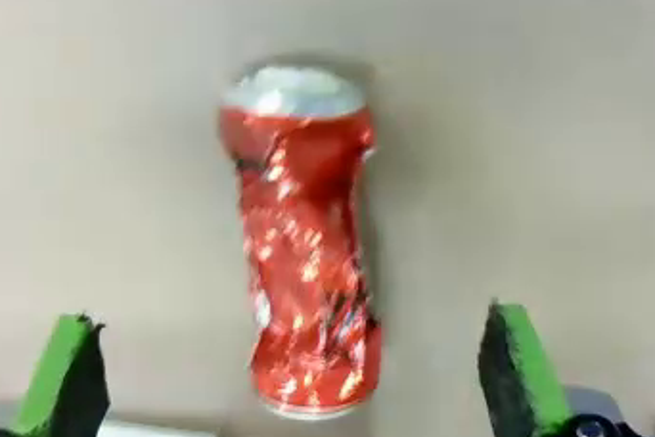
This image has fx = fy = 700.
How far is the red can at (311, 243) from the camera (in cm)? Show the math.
Actual size ≈ 12.9 cm
Endpoints: (288, 64), (333, 414)
Size in pixels = √((333 - 288)² + (414 - 64)²) = 353 px
Depth = focal length · actual size / size in pixels = 700 · 12.9 / 353 = 25.6 cm
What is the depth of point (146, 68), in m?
0.27
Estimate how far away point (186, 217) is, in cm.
28.6
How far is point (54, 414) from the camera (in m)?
0.10
